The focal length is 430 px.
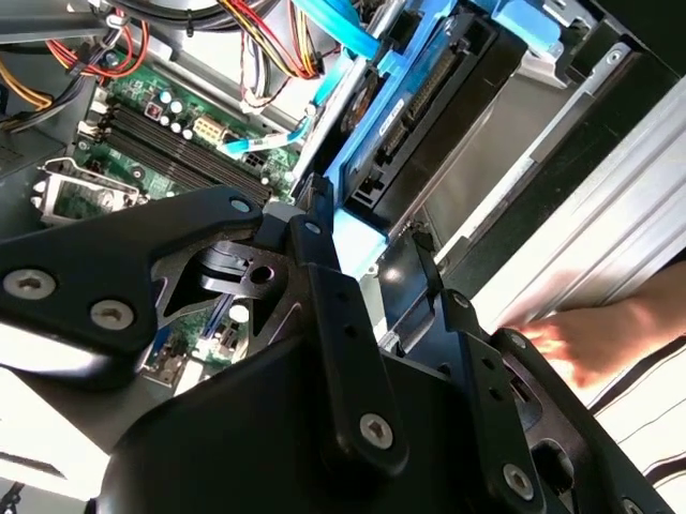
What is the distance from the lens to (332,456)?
61 mm

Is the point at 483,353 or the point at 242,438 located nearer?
the point at 242,438

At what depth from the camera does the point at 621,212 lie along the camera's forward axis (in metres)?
0.372

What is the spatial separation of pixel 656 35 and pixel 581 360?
316mm

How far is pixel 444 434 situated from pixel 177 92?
309mm

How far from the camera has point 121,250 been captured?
7.6 cm

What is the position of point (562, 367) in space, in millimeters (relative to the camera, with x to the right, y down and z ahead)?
(204, 104, 388)

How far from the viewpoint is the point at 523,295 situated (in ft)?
1.368

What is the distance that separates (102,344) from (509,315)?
424mm

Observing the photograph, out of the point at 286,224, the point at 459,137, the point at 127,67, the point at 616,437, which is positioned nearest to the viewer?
the point at 286,224

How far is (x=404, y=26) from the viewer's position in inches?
6.66

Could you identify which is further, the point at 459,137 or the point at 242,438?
the point at 459,137

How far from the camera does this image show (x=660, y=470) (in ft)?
1.542

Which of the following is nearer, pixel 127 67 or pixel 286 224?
pixel 286 224

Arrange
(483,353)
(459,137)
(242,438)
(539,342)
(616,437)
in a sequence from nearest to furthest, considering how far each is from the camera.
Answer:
(242,438) → (483,353) → (459,137) → (539,342) → (616,437)

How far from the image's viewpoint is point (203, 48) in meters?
0.306

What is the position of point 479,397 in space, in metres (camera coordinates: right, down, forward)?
(0.027, 0.028, 0.082)

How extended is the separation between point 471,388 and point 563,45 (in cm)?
14.8

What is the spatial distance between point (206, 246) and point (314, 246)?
2.6cm

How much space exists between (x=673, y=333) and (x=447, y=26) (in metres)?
0.434

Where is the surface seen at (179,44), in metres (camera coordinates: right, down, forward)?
(-0.117, -0.152, 0.304)

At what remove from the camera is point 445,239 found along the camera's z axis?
20.6 cm

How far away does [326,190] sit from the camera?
0.483 feet
